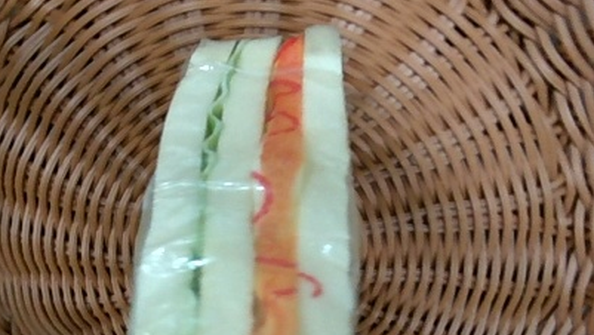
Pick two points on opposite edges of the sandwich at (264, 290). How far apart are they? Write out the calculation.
Real span ≈ 5.0 cm
Endpoints: (134, 290), (356, 290)
Span in the image = 356 - 134 = 222 px
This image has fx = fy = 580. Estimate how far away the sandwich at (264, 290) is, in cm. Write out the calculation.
Distance = focal length × real span / span in the image = 580 × 5.0 / 222 = 13.1 cm
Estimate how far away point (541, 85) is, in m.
0.184
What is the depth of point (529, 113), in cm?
18.7
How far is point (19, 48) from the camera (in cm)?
19.9
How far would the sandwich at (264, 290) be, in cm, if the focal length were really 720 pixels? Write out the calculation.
Distance = focal length × real span / span in the image = 720 × 5.0 / 222 = 16.2 cm
